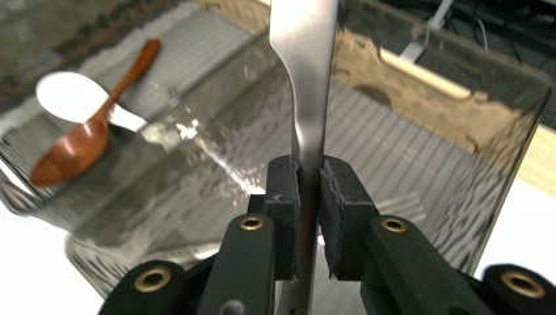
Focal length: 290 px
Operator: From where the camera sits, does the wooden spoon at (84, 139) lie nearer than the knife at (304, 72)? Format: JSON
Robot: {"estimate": false}
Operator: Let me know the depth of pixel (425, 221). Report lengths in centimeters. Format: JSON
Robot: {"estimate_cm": 22.0}
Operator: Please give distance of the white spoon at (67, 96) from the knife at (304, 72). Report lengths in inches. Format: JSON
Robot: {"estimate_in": 9.7}
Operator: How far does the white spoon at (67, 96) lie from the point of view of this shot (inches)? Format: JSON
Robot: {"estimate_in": 9.6}
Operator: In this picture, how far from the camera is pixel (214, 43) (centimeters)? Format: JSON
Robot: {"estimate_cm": 30.8}
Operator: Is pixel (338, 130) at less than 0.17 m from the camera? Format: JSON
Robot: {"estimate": false}
